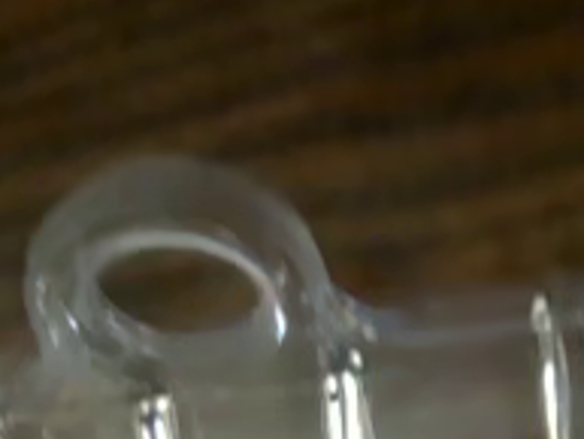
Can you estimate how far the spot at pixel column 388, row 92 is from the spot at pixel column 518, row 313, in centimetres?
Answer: 2.2 cm.
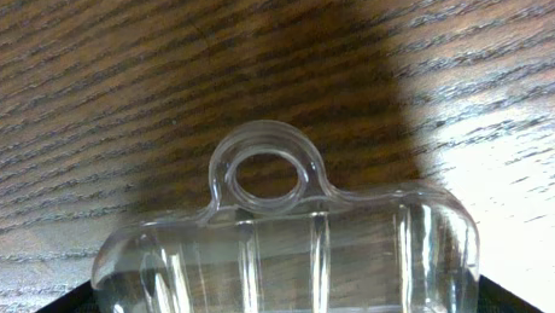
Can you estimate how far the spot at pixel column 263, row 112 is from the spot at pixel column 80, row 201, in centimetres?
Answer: 4.3 cm.
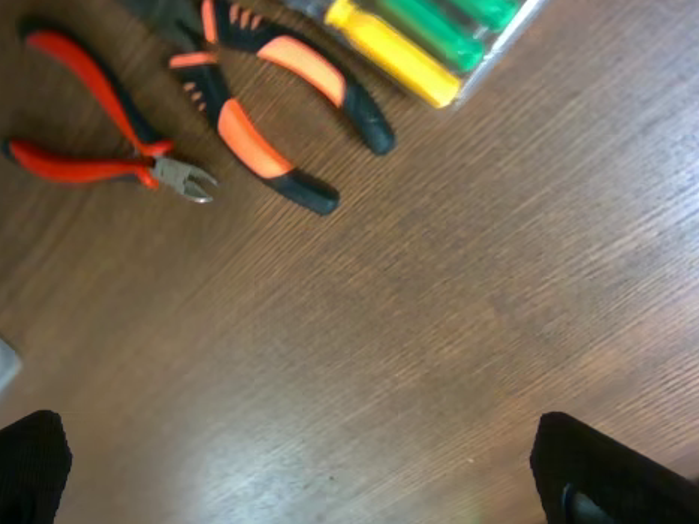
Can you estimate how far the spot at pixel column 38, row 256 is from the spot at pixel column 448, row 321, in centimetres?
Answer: 22.5 cm.
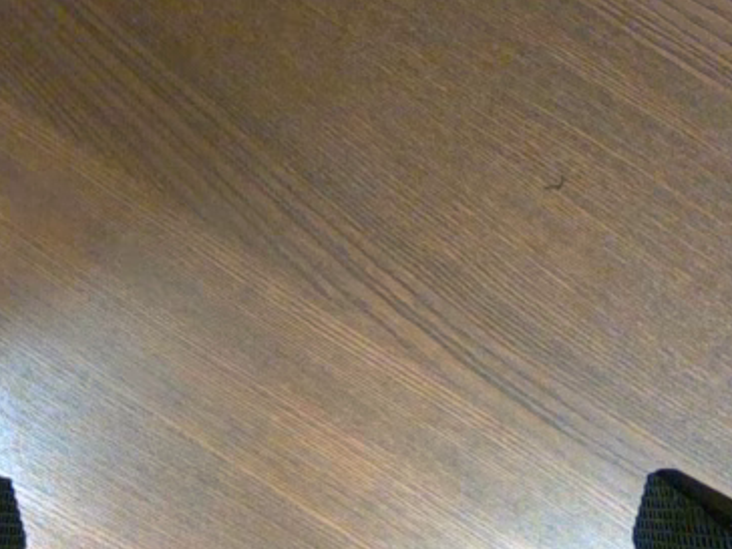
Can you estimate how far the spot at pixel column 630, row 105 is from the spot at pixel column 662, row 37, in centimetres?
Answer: 3.1 cm.
